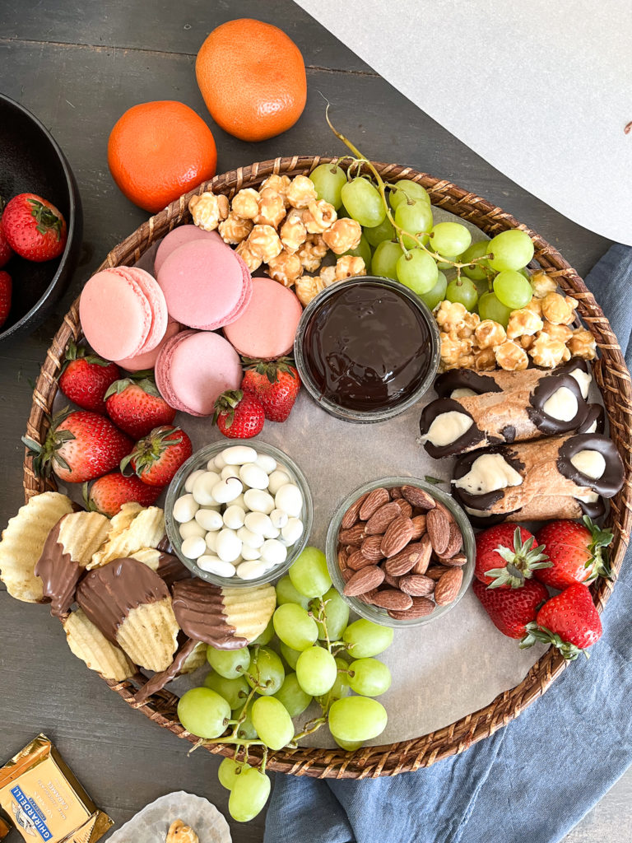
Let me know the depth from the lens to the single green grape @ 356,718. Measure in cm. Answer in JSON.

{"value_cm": 45.2}

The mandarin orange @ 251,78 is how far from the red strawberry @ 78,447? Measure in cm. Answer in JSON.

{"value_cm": 21.1}

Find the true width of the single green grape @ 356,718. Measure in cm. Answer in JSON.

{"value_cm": 2.1}

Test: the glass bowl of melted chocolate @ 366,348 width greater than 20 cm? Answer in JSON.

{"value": false}

